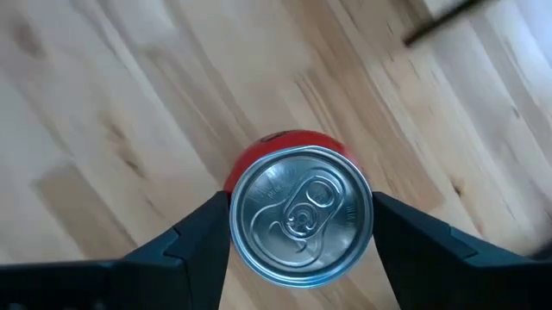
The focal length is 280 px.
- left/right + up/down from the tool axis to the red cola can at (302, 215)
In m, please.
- Left by 0.003 metres, down by 0.002 metres.
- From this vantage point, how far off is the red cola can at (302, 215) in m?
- 0.106 metres.
